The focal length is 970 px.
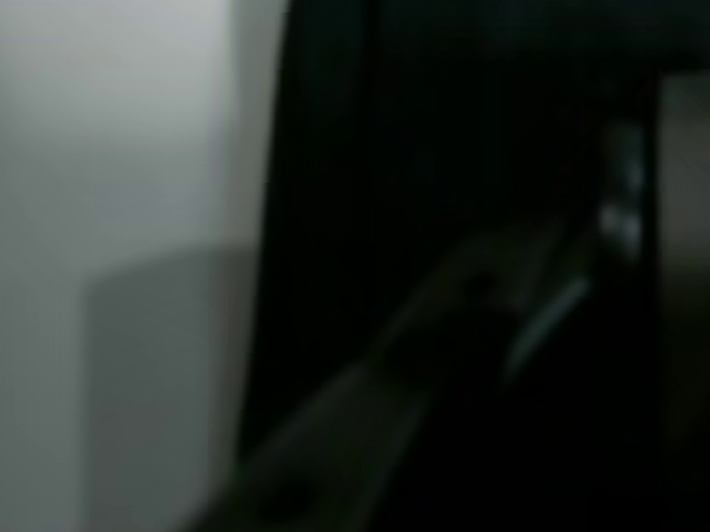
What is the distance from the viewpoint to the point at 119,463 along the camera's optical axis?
14.6 cm

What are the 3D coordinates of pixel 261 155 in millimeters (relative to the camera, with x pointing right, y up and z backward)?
(-11, 14, -132)

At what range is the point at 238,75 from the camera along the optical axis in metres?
0.13

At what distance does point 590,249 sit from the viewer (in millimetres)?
94

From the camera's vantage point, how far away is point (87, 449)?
14.7 centimetres

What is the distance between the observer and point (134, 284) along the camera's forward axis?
14.1 cm

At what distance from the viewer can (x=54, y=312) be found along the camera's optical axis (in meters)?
0.14

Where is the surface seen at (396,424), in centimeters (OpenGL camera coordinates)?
(0.3, -1.1, -7.5)

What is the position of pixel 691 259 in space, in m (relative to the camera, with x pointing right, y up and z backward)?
(0.034, 0.000, -0.096)

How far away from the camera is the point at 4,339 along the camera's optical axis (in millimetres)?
148

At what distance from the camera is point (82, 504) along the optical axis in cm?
14.8

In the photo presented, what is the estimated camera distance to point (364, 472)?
0.07 m
